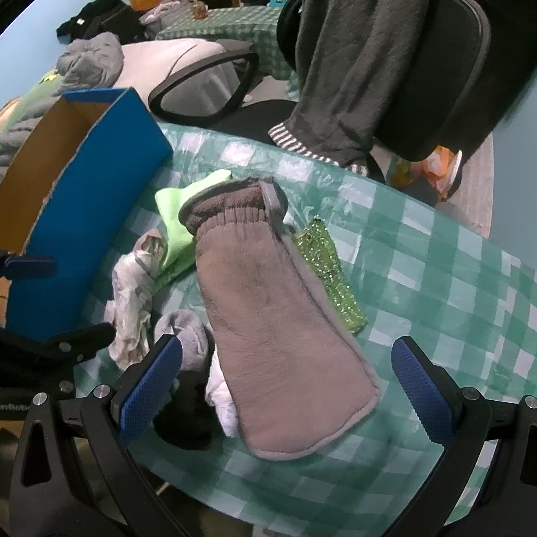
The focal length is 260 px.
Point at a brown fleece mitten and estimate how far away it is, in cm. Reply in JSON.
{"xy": [300, 379], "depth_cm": 15.5}
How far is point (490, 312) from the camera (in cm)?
20.4
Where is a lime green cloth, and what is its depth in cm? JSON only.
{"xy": [181, 245], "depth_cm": 21.1}
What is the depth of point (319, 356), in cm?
16.9
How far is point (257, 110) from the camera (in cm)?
56.5
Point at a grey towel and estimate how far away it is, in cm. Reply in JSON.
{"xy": [341, 60], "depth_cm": 35.7}
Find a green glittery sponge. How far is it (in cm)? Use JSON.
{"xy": [314, 243], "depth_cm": 21.5}
